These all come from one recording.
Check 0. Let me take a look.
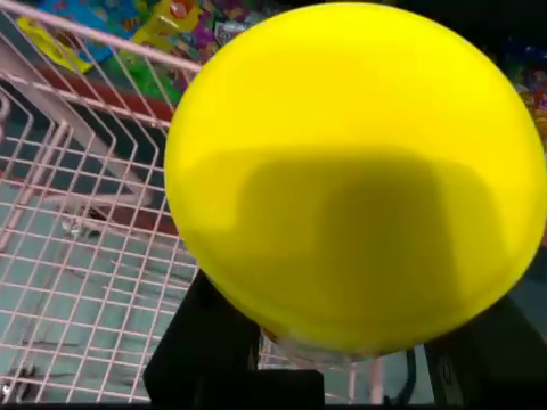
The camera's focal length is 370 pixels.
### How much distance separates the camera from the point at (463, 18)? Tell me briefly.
56.5 cm, roughly.

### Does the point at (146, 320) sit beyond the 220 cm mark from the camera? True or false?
False

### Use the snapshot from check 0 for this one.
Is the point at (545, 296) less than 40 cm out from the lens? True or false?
False

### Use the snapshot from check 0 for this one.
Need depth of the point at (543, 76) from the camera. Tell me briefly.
I'd estimate 54.1 cm.

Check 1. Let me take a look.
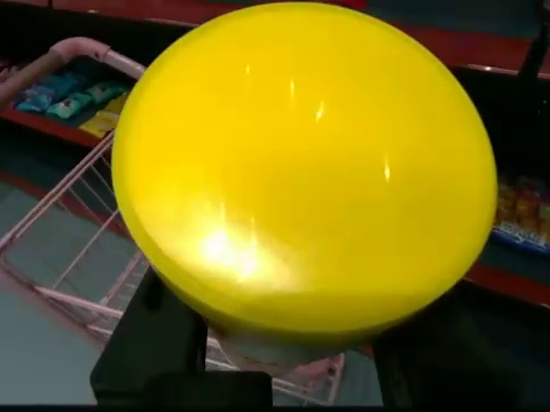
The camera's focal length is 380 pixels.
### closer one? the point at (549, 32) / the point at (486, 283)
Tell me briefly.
It looks like the point at (549, 32) is nearer.

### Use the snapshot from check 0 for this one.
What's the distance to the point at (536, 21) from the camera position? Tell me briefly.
Approximately 53.6 cm.

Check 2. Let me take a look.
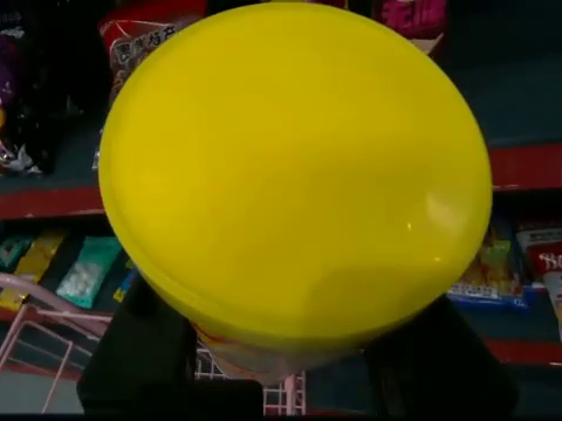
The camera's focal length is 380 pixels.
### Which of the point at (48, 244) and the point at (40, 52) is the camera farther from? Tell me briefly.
The point at (48, 244) sits farther back.

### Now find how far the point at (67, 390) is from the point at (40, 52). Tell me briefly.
The distance is about 119.4 cm.

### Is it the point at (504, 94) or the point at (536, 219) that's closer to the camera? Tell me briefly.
It's the point at (504, 94).

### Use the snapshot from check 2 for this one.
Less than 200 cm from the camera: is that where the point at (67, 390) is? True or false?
True

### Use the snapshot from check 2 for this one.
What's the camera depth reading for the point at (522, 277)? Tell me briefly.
It's roughly 69.4 cm from the lens.

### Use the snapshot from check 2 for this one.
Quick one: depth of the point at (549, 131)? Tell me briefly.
It's about 36.8 cm away.

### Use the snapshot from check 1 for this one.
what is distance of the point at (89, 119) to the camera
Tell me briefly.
The camera is 111.1 cm from the point at (89, 119).

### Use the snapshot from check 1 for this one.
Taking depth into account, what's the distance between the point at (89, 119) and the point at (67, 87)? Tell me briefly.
Somewhere around 21.2 cm.

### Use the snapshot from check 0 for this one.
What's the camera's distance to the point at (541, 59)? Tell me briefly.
Roughly 55.5 cm.

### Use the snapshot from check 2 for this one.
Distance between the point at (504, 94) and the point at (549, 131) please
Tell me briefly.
Looks like 7.2 cm.

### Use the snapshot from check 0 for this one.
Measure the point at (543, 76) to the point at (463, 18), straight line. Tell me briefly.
Somewhere around 15.3 cm.

